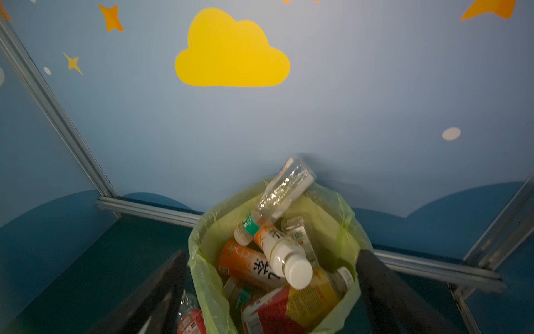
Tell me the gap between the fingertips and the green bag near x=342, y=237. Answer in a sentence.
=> The straight-line distance between the gripper tips and the green bag near x=342, y=237 is 29.7 centimetres.
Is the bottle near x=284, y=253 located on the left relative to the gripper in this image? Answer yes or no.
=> No.
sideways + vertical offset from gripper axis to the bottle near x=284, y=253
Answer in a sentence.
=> Aligning the claw with the bottle near x=284, y=253 in the gripper's own frame takes 2.7 centimetres to the right and 17.6 centimetres down.
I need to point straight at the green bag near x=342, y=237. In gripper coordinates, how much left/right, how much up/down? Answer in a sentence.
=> The alignment correction needed for the green bag near x=342, y=237 in the tool frame is 13.6 centimetres to the right and 19.5 centimetres down.
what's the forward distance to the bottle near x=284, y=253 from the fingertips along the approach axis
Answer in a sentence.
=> Counting only the direction the gripper points, the bottle near x=284, y=253 is ahead of the jaw tips by 13.4 centimetres.
